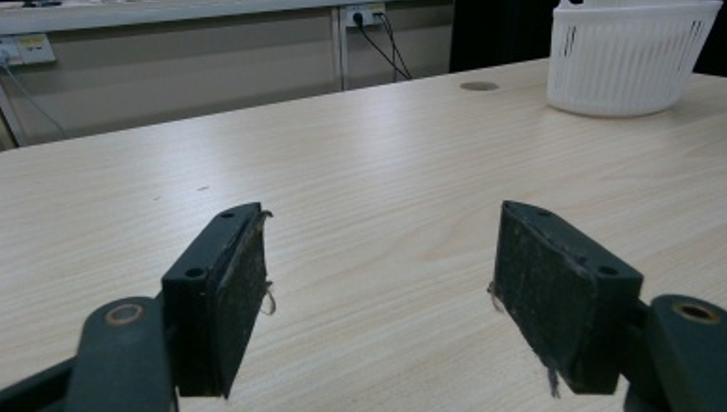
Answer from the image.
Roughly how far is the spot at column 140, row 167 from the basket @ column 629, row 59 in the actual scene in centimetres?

43.6

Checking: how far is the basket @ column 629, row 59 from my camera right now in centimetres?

36.3

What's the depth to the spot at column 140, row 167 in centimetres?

34.4

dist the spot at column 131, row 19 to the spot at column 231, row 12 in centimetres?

31.9

